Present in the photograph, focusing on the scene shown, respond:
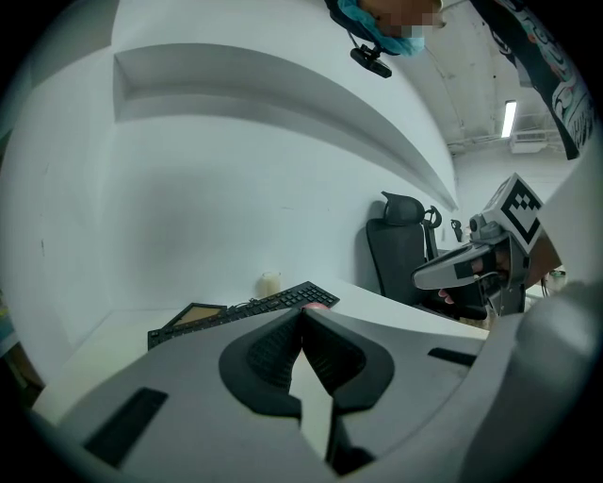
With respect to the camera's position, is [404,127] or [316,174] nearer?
[316,174]

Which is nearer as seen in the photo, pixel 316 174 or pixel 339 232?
pixel 316 174

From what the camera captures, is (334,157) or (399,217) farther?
(399,217)

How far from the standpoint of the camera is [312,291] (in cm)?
41.9

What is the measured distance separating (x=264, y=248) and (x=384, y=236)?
1.849ft

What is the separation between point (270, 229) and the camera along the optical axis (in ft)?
1.479

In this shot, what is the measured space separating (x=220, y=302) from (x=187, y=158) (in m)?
0.442

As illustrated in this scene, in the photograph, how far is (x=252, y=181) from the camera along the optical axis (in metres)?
0.413

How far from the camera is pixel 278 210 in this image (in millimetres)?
460

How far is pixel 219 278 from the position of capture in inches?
14.99

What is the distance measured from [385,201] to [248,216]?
2.551 ft

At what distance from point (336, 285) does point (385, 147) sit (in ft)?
3.029

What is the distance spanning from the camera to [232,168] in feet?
1.244

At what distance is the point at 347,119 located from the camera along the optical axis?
1.842ft

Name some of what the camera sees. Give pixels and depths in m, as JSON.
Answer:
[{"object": "plain white wall", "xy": [218, 188], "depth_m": 0.365}]

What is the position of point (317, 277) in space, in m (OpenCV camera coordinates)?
(0.060, 0.150, 0.552)

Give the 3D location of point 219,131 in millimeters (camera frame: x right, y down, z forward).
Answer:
(-259, -340, 345)

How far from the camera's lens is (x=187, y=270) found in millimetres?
336
